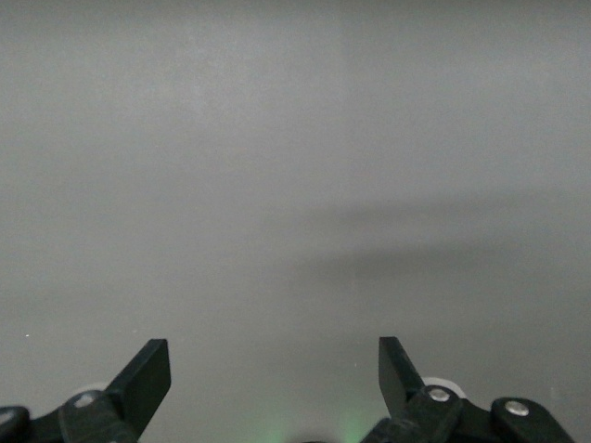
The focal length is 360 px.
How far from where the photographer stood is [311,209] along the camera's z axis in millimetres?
562

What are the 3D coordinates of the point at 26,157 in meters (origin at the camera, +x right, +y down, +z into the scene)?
(-0.408, -0.097, 0.544)

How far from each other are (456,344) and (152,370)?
1.994 feet

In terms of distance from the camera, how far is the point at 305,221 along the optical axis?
56.7 cm

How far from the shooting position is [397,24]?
49.8 cm

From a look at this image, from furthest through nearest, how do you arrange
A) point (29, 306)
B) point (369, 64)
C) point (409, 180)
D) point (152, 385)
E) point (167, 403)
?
point (167, 403) > point (29, 306) > point (409, 180) > point (369, 64) > point (152, 385)

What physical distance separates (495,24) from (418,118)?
0.523 ft

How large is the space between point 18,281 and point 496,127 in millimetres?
799

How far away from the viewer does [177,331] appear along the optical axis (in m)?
0.614

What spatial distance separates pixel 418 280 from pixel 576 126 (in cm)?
32.7

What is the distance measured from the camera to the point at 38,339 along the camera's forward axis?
0.620 meters

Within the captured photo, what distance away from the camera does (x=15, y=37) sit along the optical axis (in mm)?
505

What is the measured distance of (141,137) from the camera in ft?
1.762

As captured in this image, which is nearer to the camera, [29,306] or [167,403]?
[29,306]

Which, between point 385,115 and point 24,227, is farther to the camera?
point 24,227

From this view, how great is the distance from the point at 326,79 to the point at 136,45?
271 mm

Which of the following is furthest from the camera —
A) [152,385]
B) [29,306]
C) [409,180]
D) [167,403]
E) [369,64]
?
[167,403]

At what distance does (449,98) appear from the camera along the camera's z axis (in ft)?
1.709

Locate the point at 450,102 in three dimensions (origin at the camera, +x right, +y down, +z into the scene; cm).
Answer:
(22.6, -17.3, 52.2)

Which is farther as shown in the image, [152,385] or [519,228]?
[519,228]

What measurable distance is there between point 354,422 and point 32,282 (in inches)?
24.13

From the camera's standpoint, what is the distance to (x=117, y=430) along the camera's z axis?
85 millimetres

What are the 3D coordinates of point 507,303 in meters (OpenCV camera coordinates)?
(0.357, 0.138, 0.599)
